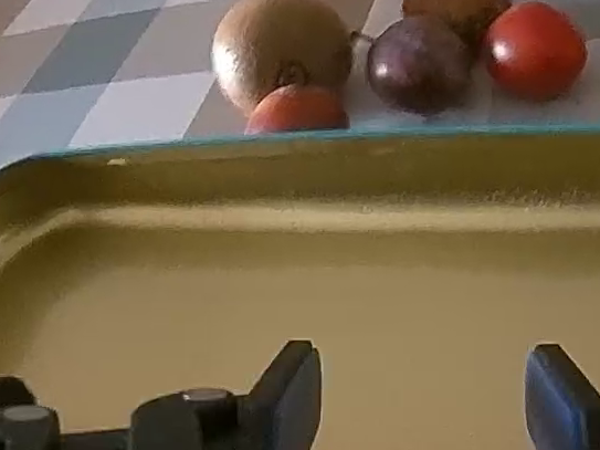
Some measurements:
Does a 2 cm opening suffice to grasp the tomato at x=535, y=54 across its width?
nope

